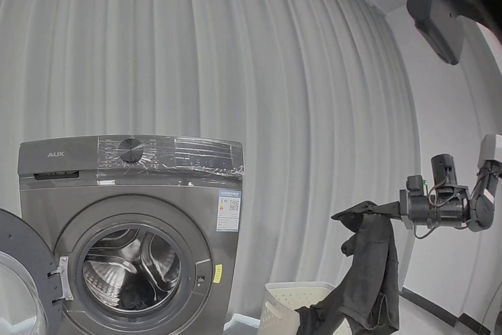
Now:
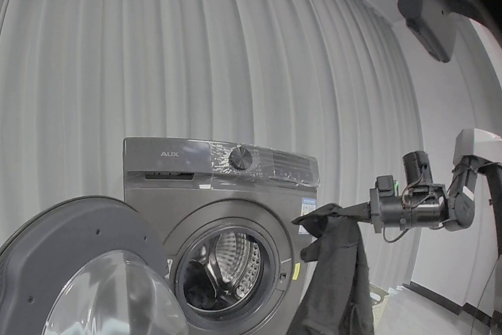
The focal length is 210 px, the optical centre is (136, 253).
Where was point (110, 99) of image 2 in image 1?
[54, 101]
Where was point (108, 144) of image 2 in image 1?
hidden
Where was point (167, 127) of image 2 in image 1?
[106, 126]
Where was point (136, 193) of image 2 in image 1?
[28, 193]
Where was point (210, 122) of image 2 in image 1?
[154, 116]
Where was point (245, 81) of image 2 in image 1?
[194, 70]
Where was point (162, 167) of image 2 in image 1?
[48, 167]
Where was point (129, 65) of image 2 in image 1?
[71, 66]
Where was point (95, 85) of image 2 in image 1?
[40, 89]
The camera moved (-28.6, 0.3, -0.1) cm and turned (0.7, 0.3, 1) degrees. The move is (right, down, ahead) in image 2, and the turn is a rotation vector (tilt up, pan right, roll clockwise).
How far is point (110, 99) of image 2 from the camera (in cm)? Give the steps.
Match in image 1: (54, 101)
Lens distortion: too large to triangulate
Depth ~ 82.5 cm
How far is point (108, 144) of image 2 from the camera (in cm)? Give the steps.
Match in image 1: hidden, so can't triangulate
Depth ~ 89.6 cm
